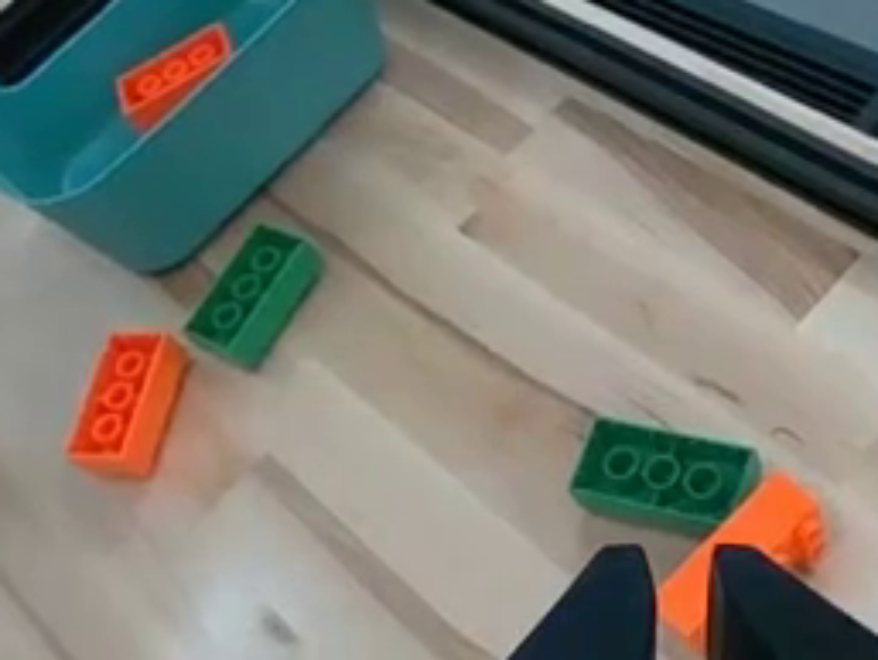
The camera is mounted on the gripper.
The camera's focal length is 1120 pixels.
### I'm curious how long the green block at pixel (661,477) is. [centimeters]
6.4cm

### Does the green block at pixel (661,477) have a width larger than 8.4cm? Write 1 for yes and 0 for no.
0

